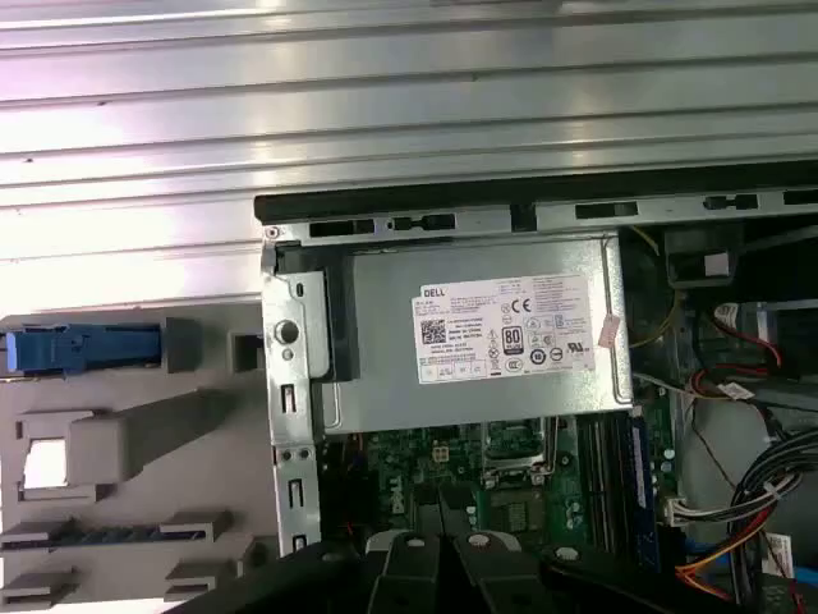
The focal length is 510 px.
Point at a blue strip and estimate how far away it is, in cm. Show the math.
Position in the image: (81, 349)
Edge pixels: (83, 324), (83, 371)
Apparent span = 371 - 324 = 47 px
True span ≈ 2.4 cm
Depth = focal length · true span / apparent span = 510 · 2.4 / 47 = 26.0 cm
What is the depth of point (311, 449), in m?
0.204
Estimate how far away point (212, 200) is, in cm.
38.1
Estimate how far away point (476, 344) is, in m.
0.220
